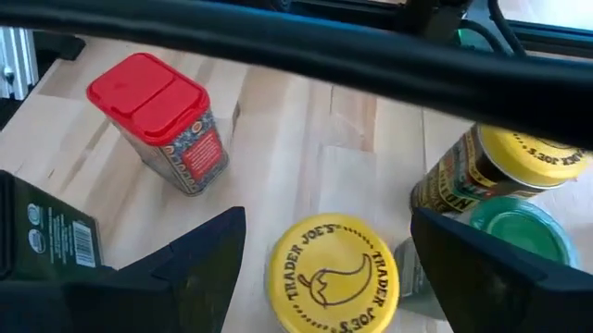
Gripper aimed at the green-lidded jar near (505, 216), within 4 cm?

No.

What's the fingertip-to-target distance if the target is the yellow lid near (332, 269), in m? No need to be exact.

0.02 m.

